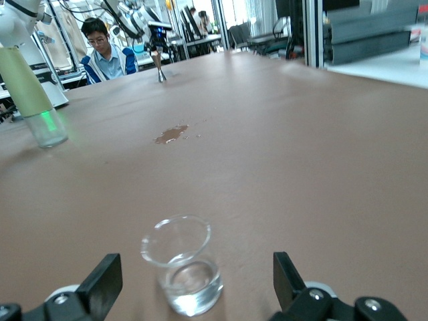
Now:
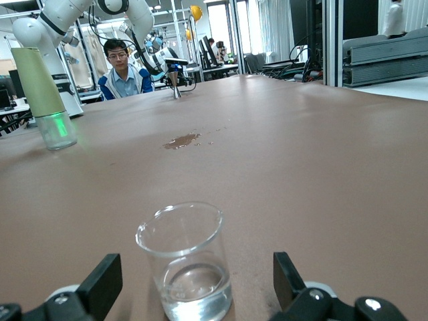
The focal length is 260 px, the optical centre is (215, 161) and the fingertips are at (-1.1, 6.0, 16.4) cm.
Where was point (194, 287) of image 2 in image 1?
[191, 281]
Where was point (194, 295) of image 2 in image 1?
[192, 288]
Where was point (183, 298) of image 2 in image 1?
[183, 292]
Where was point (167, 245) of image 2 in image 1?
[166, 252]
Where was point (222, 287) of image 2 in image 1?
[214, 278]
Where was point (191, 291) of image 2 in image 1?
[189, 285]
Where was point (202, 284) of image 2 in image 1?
[198, 277]
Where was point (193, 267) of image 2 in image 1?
[190, 265]
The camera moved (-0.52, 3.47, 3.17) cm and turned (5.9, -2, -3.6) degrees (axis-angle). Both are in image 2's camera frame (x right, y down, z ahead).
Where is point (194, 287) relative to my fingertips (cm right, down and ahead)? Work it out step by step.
In image 1: (191, 281)
Lens distortion: small
With the camera's turn undone = (191, 281) rotated by (-5.9, 2, 3.6) degrees = (190, 313)
Disparity in y = 313 - 287 = 26 px
Pixels from centre = 313 - 161 = 152 px
Depth = (focal length * move down - pixels from centre * move ahead) / disparity = (260 * 3.47 - 152 * 3.17) / 26 = (902.2 - 481.84) / 26 = 420.36 / 26 = 16.2 cm
Right of the camera = (x - centre x) * depth / focal length = (194 - 215) * 16.2 / 260 = -1.3 cm
Down from the camera = (y - centre y) * depth / focal length = (287 - 161) * 16.2 / 260 = 7.9 cm
From the fingertips = (right, down, depth) - fingertips = (-1.3, 7.9, 16.2) - (-1.1, 6.0, 16.4) = (-0.2, 1.9, -0.2) cm
Between the fingers? no
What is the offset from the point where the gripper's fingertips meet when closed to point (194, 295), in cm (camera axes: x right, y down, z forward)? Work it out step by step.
In image 1: (192, 288)
Lens distortion: small
With the camera's turn undone = (192, 288) rotated by (-5.9, 2, 3.6) degrees = (191, 321)
Disparity in y = 321 - 295 = 26 px
Pixels from centre = 321 - 161 = 160 px
Depth = (focal length * move down - pixels from centre * move ahead) / disparity = (260 * 3.47 - 160 * 3.17) / 26 = (902.2 - 507.2) / 26 = 395 / 26 = 15.2 cm
Right of the camera = (x - centre x) * depth / focal length = (194 - 215) * 15.2 / 260 = -1.2 cm
Down from the camera = (y - centre y) * depth / focal length = (295 - 161) * 15.2 / 260 = 7.8 cm
From the fingertips = (right, down, depth) - fingertips = (-1.2, 7.8, 15.2) - (-1.1, 6.0, 16.4) = (-0.1, 1.8, -1.2) cm
Between the fingers? maybe
